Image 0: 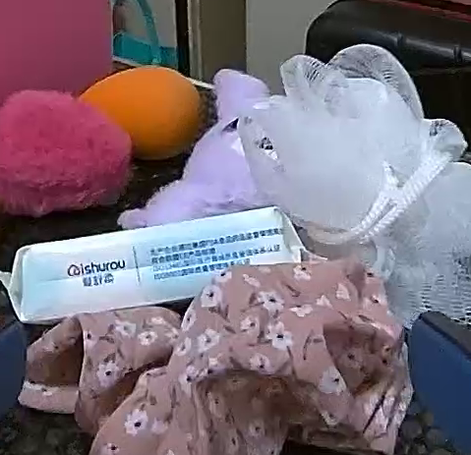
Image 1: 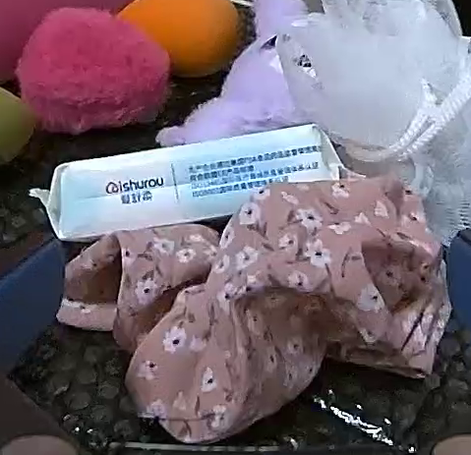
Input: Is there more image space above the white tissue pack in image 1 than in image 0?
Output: No
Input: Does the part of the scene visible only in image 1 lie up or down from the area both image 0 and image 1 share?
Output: Down
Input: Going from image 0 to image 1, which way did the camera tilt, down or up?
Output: Down
